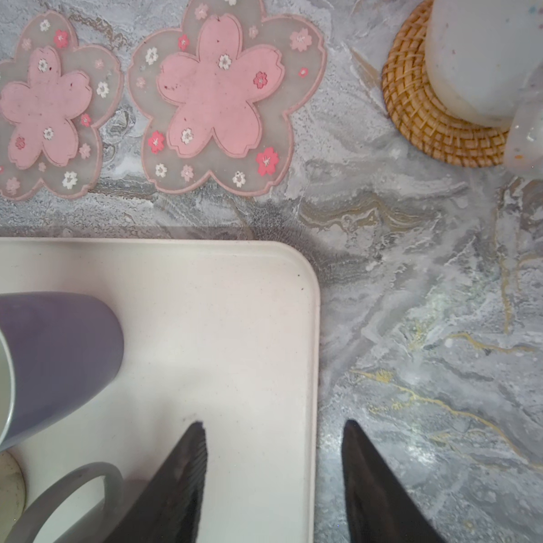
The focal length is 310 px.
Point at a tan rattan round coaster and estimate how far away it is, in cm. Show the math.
Position in the image: (457, 142)
Edge pixels: (397, 33), (472, 166)
Apparent size = sqrt((472 - 397)^2 + (166 - 33)^2) = 153 px
Physical size: about 9.0 cm
Depth = focal length * physical size / apparent size = 310 * 9.0 / 153 = 18.2 cm
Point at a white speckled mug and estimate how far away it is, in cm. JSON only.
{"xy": [527, 70], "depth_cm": 11.6}
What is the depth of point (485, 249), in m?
0.18
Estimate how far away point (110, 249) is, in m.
0.24
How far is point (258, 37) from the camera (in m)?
0.22
